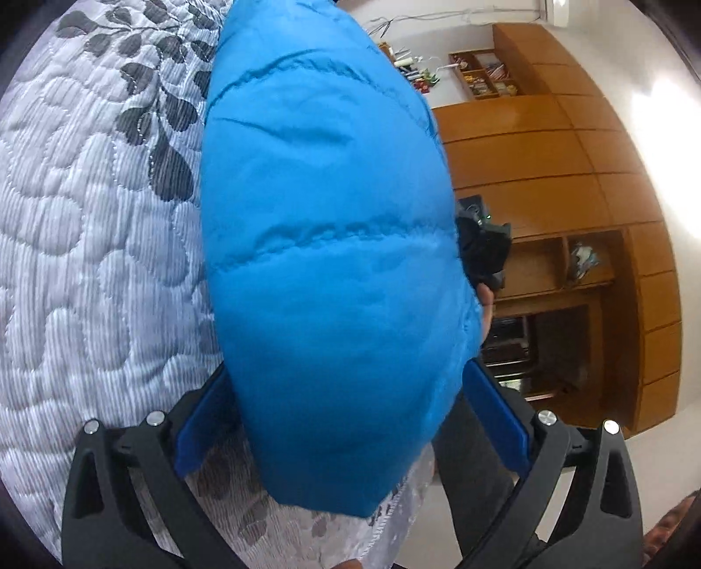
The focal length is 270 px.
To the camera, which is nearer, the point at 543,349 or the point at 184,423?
the point at 184,423

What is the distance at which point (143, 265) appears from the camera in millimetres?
73

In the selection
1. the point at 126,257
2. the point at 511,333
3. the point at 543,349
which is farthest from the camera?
the point at 511,333

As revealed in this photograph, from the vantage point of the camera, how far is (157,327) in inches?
3.05

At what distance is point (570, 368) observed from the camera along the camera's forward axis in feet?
6.356

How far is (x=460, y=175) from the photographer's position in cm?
150.8

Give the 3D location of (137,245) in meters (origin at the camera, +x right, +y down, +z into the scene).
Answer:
(-0.075, -0.015, 0.071)

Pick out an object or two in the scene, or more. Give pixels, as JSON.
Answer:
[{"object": "quilted bed", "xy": [88, 228]}, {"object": "blue puffer jacket", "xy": [333, 272]}]

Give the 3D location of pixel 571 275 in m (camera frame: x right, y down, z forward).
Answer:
(1.376, -0.080, 1.280)

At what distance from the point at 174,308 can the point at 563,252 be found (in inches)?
72.51

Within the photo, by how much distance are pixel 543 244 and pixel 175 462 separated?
1899mm

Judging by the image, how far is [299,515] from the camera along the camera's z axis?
0.133 m

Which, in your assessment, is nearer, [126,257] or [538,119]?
[126,257]

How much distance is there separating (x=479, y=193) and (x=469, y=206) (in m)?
1.387

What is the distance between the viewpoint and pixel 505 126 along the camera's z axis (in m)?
1.384

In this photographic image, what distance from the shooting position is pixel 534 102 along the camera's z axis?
1.278m

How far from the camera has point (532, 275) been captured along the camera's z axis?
5.042 ft

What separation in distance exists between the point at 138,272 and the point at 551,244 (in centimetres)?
192.7
